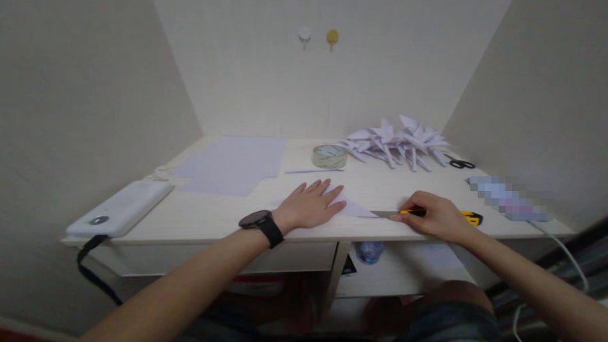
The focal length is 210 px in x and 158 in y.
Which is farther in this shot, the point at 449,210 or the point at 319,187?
the point at 319,187

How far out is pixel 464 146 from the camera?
0.57 m

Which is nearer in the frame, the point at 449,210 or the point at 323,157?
the point at 449,210

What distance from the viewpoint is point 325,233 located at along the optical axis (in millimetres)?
339

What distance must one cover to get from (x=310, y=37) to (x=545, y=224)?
719mm

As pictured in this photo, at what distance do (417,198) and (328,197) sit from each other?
0.507ft

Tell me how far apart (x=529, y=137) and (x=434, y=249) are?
457 mm

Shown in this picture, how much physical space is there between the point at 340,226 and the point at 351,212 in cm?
4.4

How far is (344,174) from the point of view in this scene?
500mm

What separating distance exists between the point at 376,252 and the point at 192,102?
0.76 metres

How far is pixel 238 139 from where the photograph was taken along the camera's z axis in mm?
672

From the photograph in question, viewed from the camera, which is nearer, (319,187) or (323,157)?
(319,187)

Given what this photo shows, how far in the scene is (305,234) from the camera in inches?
13.41

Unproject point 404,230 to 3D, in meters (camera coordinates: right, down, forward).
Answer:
(0.165, 0.130, 0.335)

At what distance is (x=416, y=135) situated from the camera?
551 mm

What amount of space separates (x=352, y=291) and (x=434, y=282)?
0.734 ft

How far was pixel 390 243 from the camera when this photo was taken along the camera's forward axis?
0.61 m

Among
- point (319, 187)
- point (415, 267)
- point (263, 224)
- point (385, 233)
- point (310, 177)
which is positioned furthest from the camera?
point (415, 267)

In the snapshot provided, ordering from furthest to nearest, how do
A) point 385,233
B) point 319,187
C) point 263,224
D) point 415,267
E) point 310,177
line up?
point 415,267 → point 310,177 → point 319,187 → point 385,233 → point 263,224

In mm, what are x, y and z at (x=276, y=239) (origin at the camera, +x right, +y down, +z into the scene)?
(-37, 125, 298)

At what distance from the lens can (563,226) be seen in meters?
0.33

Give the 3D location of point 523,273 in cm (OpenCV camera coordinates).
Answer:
(26.7, 16.6, 23.6)

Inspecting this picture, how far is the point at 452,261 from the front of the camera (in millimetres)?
565
